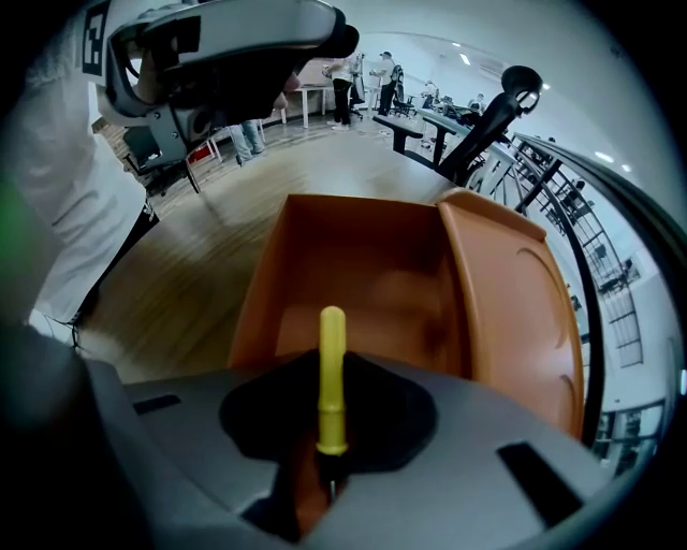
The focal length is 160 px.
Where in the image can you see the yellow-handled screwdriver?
(331,370)

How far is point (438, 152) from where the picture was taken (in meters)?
0.822

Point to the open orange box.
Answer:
(370,263)
